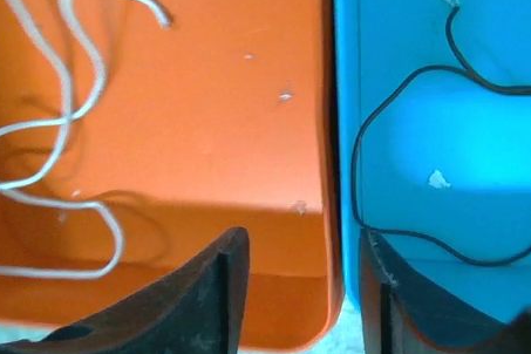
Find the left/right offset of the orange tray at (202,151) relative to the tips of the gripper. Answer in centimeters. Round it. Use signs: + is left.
5
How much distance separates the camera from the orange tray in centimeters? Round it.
23
